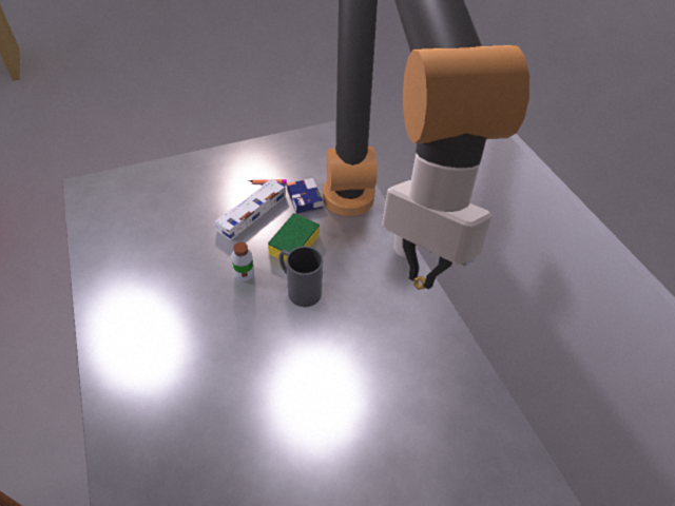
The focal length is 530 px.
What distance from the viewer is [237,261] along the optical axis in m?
1.11

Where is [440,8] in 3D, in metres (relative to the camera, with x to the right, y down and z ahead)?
(0.113, -0.271, 0.597)

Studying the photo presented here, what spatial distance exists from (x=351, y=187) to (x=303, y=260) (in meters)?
0.24

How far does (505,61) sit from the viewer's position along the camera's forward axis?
1.794 feet

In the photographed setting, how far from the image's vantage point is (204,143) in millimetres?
2674

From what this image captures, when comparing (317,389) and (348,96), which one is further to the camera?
(348,96)

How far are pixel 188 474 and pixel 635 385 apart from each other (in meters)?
0.93

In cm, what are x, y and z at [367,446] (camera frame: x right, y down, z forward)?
(5.2, 34.0, 93.9)

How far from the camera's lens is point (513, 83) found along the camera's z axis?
1.786ft

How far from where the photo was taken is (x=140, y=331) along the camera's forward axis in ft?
3.49

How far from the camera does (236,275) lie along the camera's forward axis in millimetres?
1150

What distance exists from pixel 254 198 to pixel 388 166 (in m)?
1.45

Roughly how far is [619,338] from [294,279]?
2.335ft

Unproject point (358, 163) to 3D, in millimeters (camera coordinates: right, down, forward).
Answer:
(45, -203, 1212)

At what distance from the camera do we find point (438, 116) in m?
0.55

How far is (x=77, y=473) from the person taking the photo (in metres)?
1.62

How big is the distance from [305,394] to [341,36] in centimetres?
69.5

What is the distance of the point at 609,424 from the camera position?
1.28 m

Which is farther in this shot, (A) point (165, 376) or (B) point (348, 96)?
(B) point (348, 96)

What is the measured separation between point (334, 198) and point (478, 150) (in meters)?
0.71
